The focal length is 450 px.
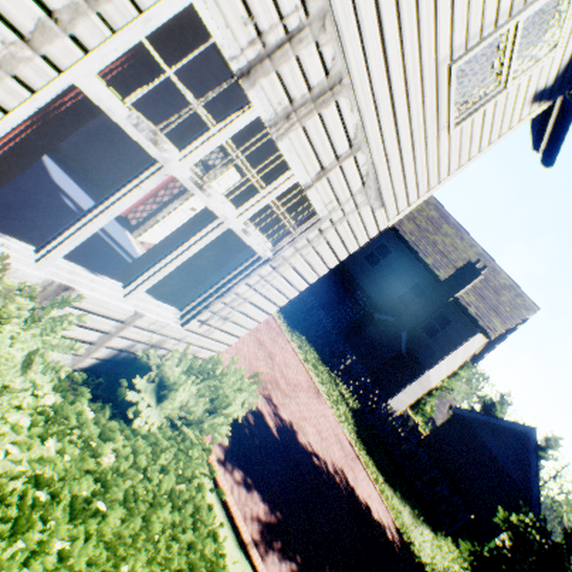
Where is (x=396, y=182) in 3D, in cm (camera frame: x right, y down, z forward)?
(131, -120, 516)

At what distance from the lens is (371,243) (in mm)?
24936

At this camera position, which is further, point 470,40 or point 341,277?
point 341,277

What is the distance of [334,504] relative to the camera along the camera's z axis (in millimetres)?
10080

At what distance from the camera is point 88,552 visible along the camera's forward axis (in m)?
3.16

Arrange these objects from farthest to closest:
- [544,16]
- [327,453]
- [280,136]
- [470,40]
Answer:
[327,453], [544,16], [470,40], [280,136]

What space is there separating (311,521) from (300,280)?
16.8 ft

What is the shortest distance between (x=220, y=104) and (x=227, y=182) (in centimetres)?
152

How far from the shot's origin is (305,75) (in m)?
3.25

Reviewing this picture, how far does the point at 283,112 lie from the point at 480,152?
11.4ft

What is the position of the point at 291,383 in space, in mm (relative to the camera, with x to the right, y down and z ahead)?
(251, 2856, 13306)

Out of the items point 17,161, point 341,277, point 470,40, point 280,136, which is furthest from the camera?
point 341,277

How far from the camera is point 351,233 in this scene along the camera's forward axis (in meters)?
5.55

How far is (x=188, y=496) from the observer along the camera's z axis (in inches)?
162

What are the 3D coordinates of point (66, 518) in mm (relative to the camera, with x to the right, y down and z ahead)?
(-1314, 1425, 2981)

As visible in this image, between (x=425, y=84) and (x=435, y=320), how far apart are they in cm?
2035

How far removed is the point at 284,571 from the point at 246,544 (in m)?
1.04

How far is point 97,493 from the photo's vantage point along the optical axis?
12.2 feet

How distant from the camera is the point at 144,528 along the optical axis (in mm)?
3716

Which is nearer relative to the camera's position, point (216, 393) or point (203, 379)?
point (203, 379)

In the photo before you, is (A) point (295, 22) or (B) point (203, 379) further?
(B) point (203, 379)

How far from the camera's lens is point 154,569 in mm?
3581

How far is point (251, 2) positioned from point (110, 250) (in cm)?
554
